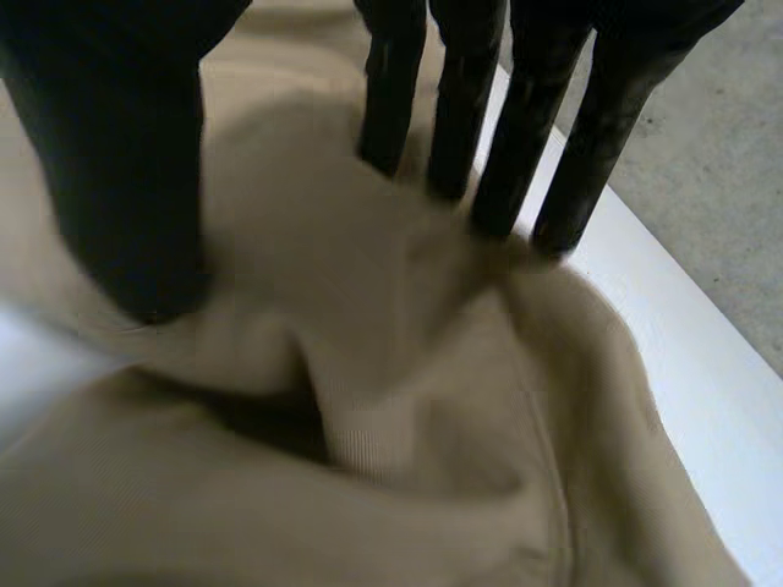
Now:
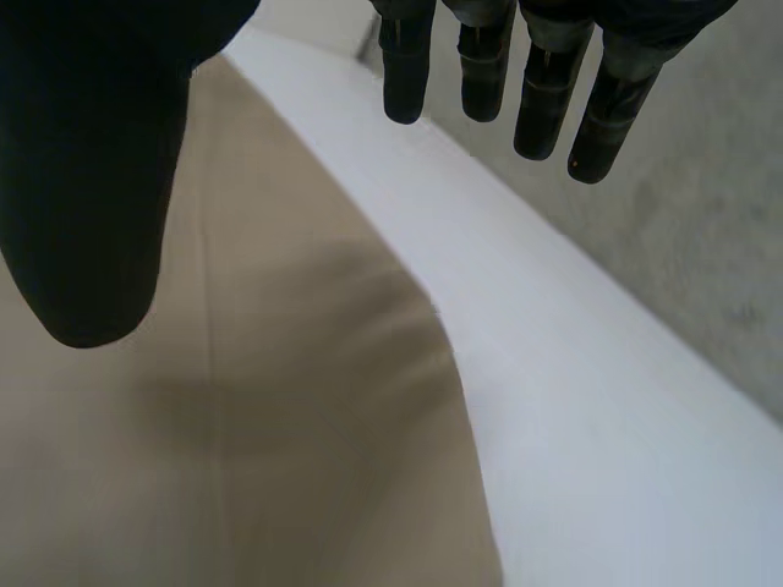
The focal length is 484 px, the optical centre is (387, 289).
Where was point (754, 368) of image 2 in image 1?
[642, 180]
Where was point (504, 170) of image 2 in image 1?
out of view
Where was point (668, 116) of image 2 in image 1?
out of view
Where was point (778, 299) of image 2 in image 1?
[677, 103]
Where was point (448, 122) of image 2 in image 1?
out of view
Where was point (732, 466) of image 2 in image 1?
[597, 262]
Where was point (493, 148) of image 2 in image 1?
out of view
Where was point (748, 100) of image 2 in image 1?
out of view
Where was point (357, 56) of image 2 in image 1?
out of view
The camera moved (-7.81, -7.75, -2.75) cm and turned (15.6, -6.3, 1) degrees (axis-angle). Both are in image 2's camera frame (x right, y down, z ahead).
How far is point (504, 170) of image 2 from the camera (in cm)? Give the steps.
In image 1: out of view, so can't triangulate
Depth: about 76.6 cm
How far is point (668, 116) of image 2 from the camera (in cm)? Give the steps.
In image 1: out of view, so can't triangulate
Depth: about 60.5 cm
